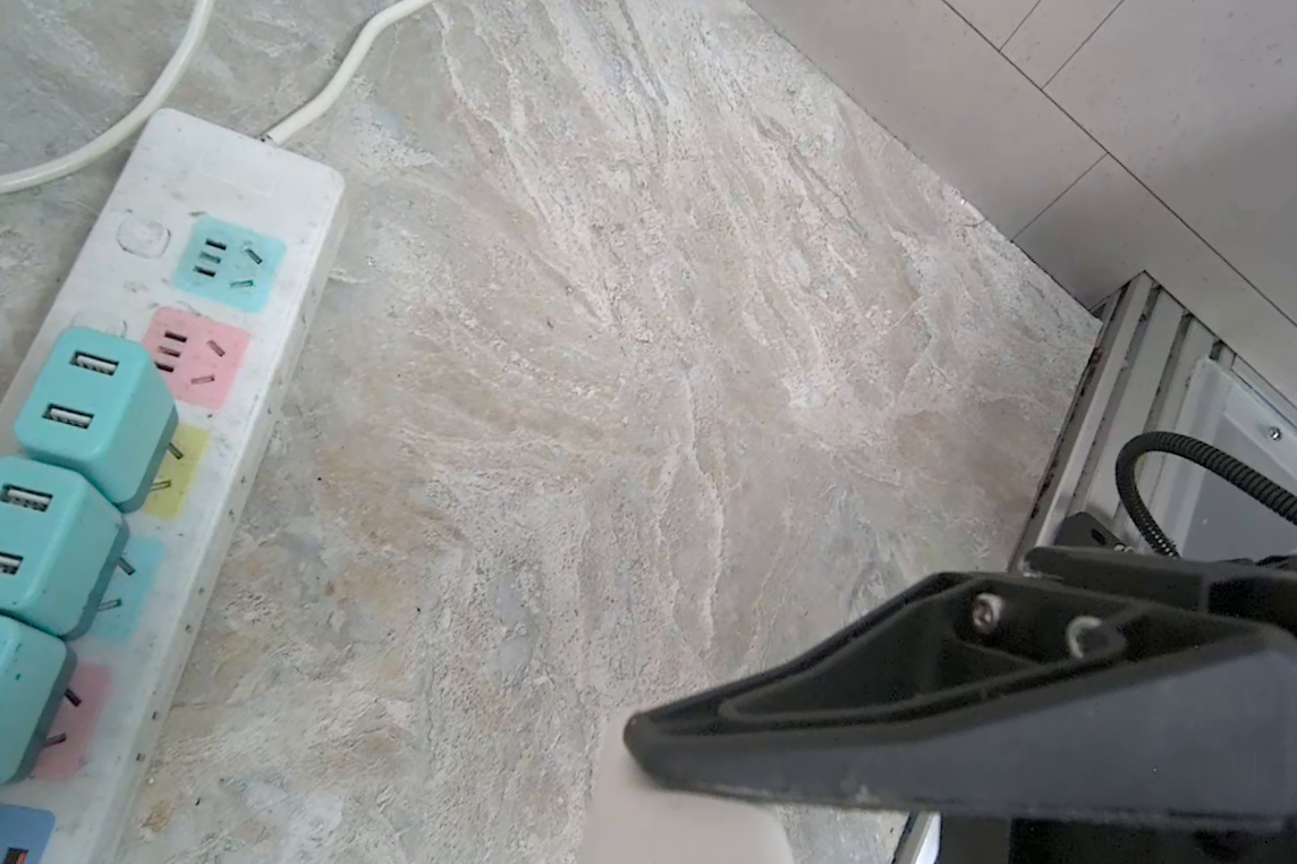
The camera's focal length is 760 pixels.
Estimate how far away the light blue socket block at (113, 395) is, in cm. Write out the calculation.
True size ≈ 4.1 cm
Opposite edges: (74, 470), (140, 344)
Size in pixels = sqrt((140 - 74)^2 + (470 - 344)^2) = 142 px
Depth = focal length * true size / size in pixels = 760 * 4.1 / 142 = 21.9 cm
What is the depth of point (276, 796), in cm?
27.7
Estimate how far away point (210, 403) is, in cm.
28.7
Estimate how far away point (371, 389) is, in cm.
33.9
